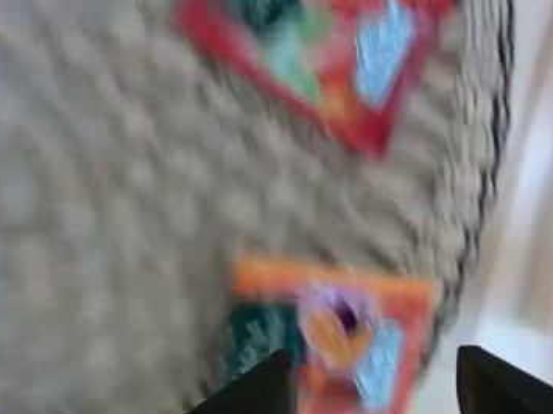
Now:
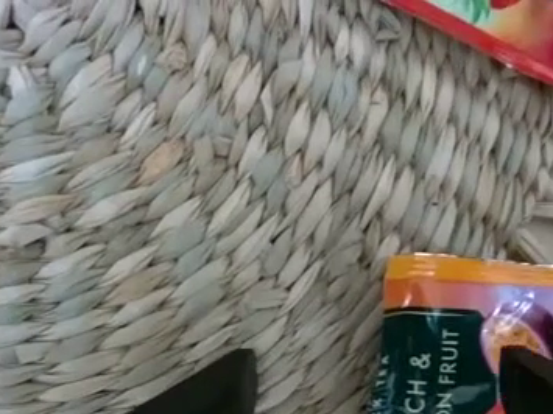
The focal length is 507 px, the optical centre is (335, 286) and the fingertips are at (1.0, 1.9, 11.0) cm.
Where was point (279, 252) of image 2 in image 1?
[154, 248]
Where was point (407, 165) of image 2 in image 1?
[257, 192]
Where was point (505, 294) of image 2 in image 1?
[317, 289]
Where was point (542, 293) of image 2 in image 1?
[341, 289]
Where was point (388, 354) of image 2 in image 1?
[236, 324]
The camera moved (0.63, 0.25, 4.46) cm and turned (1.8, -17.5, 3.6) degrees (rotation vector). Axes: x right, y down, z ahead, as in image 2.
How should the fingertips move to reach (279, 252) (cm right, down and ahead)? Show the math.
In image 1: (154, 248)
Lens distortion: small
Corrected for the turn = (154, 248) rotated by (-1.8, 17.5, -3.6) degrees = (315, 272)
Shift in x = 315 − 279 = 36 px
Pixels from centre = 315 − 335 = -20 px
Depth = (focal length × move right − pixels from centre × move ahead) ÷ shift = (507 × 0.63 − (-20) × 4.46) ÷ 36 = (319.41 − (-89.2)) ÷ 36 = 408.61 ÷ 36 = 11.4 cm
Right of the camera = (x − centre x) × depth ÷ focal length = (279 − 335) × 11.4 ÷ 507 = -1.3 cm
Down from the camera = (y − centre y) × depth ÷ focal length = (252 − 286) × 11.4 ÷ 507 = -0.8 cm
Offset = (right, down, depth) − fingertips = (-1.3, -0.8, 11.4) − (1.0, 1.9, 11.0) = (-2.3, -2.7, 0.4) cm
Between the fingers? no
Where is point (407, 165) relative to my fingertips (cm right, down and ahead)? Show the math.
In image 1: (257, 192)
Lens distortion: small
Corrected for the turn = (257, 192) rotated by (-1.8, 17.5, -3.6) degrees = (408, 209)
Shift in y = 209 − 165 = 44 px
Pixels from centre = 209 − 286 = -77 px
Depth = (focal length × move down − pixels from centre × move ahead) ÷ shift = (507 × 0.25 − (-77) × 4.46) ÷ 44 = (126.75 − (-343.42)) ÷ 44 = 470.17 ÷ 44 = 10.7 cm
Right of the camera = (x − centre x) × depth ÷ focal length = (407 − 335) × 10.7 ÷ 507 = 1.5 cm
Down from the camera = (y − centre y) × depth ÷ focal length = (165 − 286) × 10.7 ÷ 507 = -2.6 cm
Offset = (right, down, depth) − fingertips = (1.5, -2.6, 10.7) − (1.0, 1.9, 11.0) = (0.5, -4.5, -0.3) cm
Between the fingers? no
